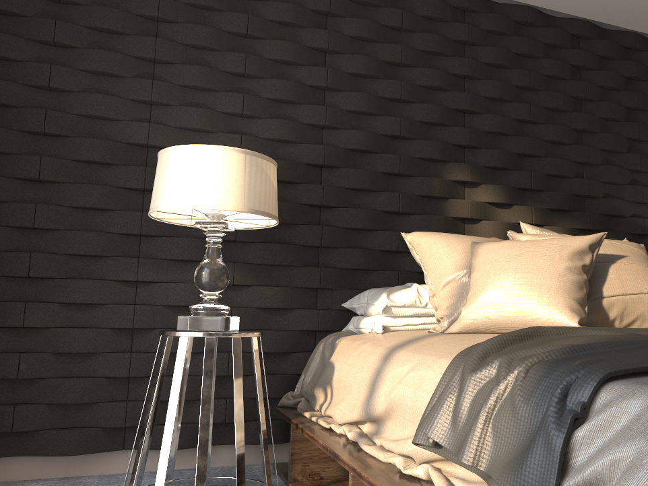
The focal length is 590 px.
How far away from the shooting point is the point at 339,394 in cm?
223

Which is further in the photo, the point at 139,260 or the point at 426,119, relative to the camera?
the point at 426,119

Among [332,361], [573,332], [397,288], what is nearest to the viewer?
[573,332]

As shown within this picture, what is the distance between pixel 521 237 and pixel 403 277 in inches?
28.9

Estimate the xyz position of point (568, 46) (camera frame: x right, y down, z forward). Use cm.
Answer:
(147, -118, 340)

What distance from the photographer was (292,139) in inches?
113

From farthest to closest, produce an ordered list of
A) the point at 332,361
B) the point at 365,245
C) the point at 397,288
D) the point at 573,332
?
the point at 365,245
the point at 397,288
the point at 332,361
the point at 573,332

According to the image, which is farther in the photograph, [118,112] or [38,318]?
[118,112]

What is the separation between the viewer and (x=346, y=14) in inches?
119

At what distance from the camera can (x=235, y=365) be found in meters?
2.04

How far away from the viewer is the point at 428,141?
3059 mm

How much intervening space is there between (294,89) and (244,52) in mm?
294

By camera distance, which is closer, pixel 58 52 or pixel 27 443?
pixel 27 443

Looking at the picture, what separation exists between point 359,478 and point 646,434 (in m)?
0.89

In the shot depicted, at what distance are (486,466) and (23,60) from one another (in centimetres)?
244

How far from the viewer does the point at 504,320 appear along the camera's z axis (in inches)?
76.6

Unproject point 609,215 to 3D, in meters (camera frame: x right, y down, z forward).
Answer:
(1.70, -0.16, 3.37)

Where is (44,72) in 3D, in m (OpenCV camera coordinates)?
(-1.16, -0.72, 2.60)

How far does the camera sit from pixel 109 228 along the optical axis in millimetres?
2627

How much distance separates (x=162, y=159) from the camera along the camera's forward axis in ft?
7.03

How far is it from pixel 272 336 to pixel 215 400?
0.36m

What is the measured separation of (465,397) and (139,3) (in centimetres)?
233

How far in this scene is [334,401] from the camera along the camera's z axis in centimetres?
226
